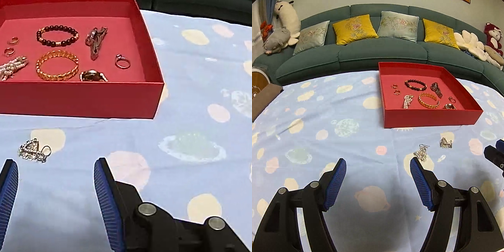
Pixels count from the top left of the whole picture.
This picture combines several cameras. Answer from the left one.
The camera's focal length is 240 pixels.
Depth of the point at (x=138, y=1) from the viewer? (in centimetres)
about 90.3 cm
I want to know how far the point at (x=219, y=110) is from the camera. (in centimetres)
about 27.6 cm
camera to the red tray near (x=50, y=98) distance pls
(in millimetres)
about 221 mm
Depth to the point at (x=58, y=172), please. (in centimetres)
about 20.3 cm
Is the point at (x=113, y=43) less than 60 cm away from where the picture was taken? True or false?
true
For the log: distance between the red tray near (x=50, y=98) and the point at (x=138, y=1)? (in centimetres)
about 84.7 cm
